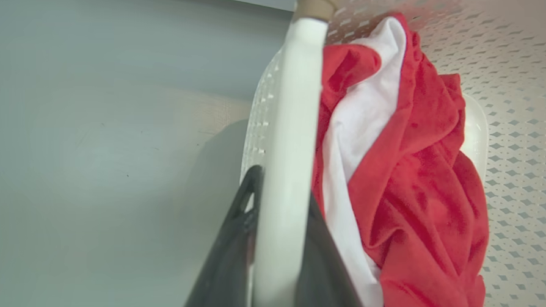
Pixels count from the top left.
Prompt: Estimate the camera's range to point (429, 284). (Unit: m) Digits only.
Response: 0.13

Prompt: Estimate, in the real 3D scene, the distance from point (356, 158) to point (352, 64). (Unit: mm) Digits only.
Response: 45

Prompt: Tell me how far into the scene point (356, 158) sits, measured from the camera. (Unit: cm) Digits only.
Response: 15

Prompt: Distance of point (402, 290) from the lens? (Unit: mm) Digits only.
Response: 135

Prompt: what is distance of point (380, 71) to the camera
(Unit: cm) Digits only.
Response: 15

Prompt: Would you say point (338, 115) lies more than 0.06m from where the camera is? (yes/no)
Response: Yes

